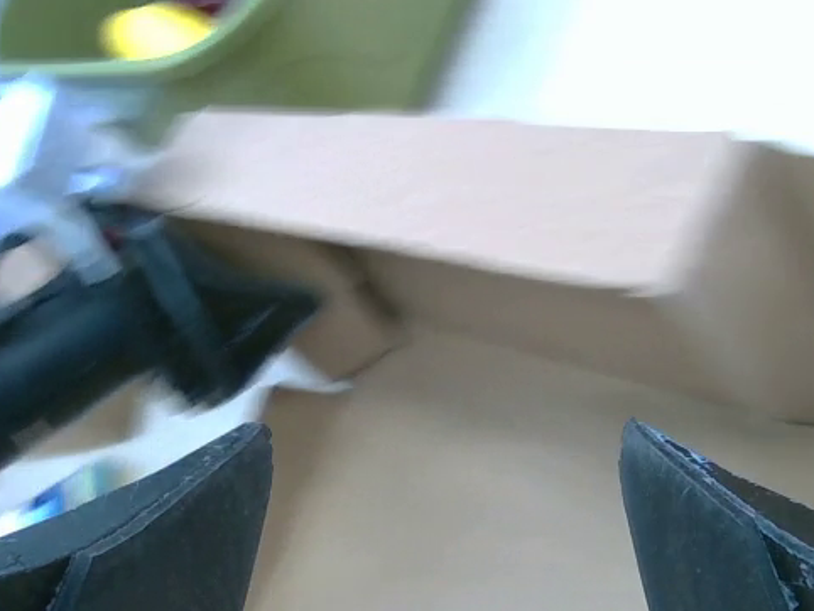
The left-right offset of the green tub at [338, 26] with respect to the end effector is 6.3 cm to the left.
Only counting the approach direction, the green tub is forward of the fingertip plane by 31.4 cm.
The forward offset of the box at [461, 500] from the gripper's fingertips along the gripper's axis is 9.7 cm.
The horizontal offset in the image from the tool tip to the box at [461, 500] is 0.9 cm to the right.
